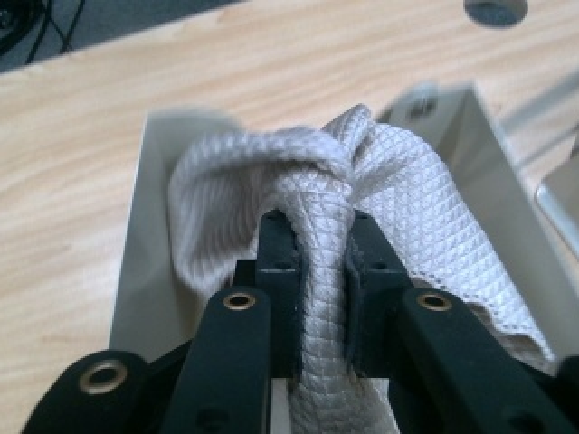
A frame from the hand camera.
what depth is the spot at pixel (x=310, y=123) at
Roughly 29.6 cm.

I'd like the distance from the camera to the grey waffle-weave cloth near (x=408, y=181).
The grey waffle-weave cloth near (x=408, y=181) sits about 12.3 cm away.

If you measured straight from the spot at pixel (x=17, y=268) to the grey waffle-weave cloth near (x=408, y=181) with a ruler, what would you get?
Straight line: 27.3 cm.

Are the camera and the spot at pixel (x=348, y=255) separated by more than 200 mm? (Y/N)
N

